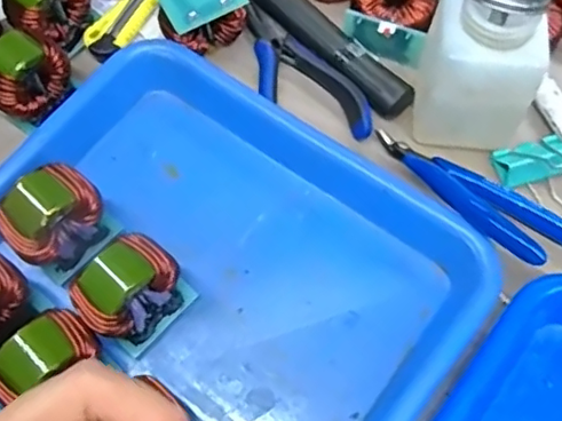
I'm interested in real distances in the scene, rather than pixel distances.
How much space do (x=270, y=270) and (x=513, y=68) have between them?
6.26 inches

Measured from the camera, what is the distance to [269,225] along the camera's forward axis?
0.362 m

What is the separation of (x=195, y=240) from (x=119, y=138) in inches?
3.06

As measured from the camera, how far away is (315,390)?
0.319 metres

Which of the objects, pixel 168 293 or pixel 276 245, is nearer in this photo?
pixel 168 293

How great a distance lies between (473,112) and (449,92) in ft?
0.078

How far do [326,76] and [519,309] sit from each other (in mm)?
174

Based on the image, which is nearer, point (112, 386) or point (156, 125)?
point (112, 386)

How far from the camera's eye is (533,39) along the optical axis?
309 mm

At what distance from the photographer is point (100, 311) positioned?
11.72 inches

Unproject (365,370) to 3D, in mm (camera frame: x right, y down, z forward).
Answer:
(42, 79, 320)

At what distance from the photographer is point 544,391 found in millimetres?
314

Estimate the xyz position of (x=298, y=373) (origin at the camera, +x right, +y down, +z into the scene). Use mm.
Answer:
(9, 81, 324)

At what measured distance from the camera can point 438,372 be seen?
11.56 inches

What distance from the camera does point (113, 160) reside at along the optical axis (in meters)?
0.378

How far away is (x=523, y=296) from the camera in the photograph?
0.313 meters

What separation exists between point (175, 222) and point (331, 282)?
0.309ft

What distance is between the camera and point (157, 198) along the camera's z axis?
14.59 inches

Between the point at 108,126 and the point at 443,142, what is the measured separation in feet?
0.643

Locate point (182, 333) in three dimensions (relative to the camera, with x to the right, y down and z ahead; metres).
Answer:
(-0.051, 0.064, 0.336)

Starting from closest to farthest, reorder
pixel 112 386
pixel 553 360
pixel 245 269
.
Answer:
pixel 112 386, pixel 553 360, pixel 245 269

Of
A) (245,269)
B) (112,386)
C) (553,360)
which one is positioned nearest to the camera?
(112,386)

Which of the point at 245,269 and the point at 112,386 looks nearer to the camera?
the point at 112,386
